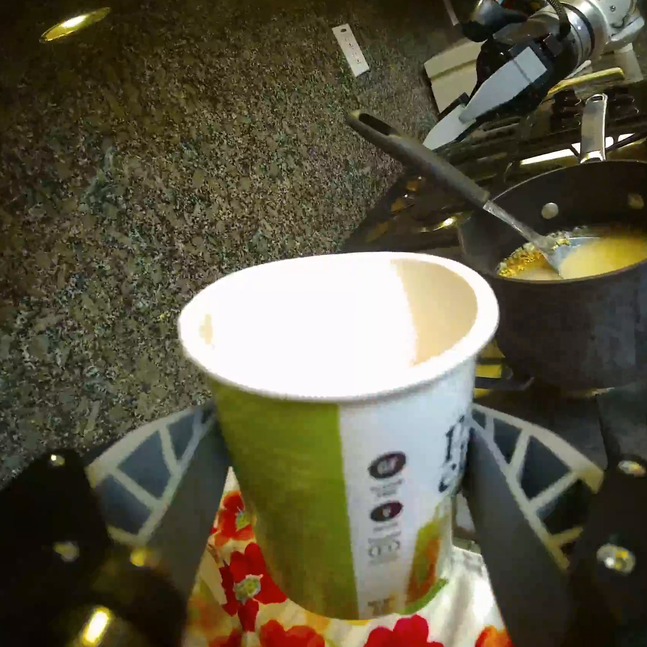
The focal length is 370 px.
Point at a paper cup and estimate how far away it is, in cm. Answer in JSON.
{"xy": [337, 360], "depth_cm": 12.9}
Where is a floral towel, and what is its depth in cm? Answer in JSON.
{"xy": [246, 631], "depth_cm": 22.4}
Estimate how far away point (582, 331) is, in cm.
19.3
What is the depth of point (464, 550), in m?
0.21
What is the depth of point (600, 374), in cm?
20.9
